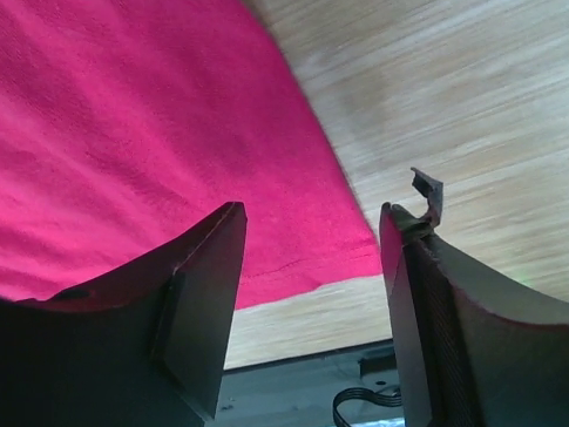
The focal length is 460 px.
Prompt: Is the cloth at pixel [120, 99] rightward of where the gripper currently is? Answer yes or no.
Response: No

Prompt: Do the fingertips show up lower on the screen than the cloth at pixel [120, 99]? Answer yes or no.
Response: Yes

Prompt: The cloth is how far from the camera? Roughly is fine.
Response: 14 cm

